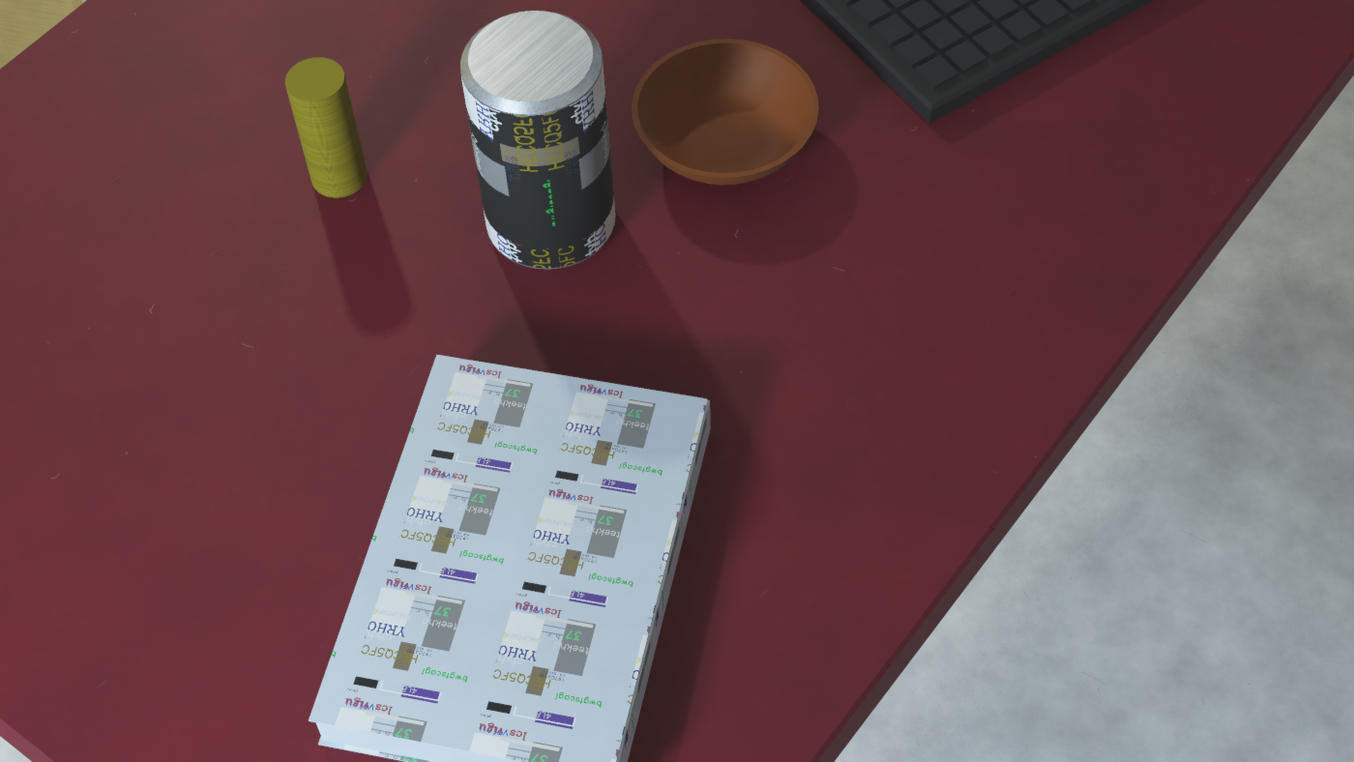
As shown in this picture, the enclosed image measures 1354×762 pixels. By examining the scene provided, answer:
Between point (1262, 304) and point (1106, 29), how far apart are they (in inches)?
35.02

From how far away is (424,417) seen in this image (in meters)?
0.93

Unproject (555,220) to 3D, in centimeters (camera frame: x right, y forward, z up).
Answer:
(-5.9, 97.8, 7.8)

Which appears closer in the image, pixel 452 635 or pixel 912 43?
pixel 452 635

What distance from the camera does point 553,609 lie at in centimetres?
87.4

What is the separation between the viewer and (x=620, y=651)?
86.2 centimetres

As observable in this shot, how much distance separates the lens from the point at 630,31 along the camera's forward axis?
3.632 ft

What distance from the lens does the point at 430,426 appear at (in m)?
0.93

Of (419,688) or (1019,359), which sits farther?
(1019,359)

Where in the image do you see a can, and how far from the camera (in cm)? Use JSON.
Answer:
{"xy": [540, 137], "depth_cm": 92.8}

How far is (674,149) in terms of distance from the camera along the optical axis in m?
1.05

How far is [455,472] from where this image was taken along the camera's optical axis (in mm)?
916

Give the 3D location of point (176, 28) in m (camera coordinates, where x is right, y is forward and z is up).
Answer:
(-0.278, 1.118, 0.196)

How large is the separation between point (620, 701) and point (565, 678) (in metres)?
0.03

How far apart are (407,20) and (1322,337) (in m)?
1.10

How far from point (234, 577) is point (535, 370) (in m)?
0.17

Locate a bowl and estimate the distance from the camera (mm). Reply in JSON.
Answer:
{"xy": [724, 110], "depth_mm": 1066}

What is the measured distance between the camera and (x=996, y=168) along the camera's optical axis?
1.04 meters

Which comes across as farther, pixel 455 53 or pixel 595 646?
pixel 455 53
